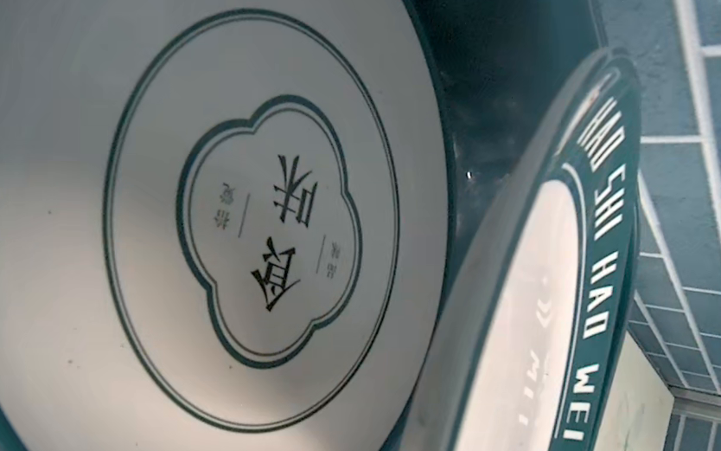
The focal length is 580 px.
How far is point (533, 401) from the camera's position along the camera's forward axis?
16.8cm

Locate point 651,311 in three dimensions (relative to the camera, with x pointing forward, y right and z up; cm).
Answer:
(56.3, 28.6, -8.3)

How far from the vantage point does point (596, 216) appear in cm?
16.2

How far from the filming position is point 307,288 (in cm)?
18.1

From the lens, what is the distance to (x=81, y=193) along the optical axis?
0.128m

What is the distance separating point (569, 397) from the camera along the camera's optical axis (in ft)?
0.606

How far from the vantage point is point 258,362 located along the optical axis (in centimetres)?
16.5

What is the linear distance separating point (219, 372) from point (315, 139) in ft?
0.232

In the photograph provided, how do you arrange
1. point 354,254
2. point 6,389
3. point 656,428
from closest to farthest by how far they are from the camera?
point 6,389 < point 354,254 < point 656,428

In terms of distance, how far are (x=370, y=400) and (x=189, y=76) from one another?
11.5cm

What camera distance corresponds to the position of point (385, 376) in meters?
0.208

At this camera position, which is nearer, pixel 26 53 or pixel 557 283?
pixel 26 53

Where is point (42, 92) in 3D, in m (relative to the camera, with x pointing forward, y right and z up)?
(0.121, -0.063, 0.023)

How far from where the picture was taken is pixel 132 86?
0.450 feet

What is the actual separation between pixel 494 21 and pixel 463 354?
0.162m

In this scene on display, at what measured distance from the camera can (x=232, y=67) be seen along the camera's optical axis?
0.158 meters

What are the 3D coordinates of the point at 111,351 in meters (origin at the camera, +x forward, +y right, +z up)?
(0.131, -0.058, -0.028)

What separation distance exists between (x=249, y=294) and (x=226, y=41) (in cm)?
6.2

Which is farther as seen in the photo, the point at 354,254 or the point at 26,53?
the point at 354,254

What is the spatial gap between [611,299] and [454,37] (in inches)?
4.02

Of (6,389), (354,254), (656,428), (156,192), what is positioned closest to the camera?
(6,389)

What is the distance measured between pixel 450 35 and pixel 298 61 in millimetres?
70
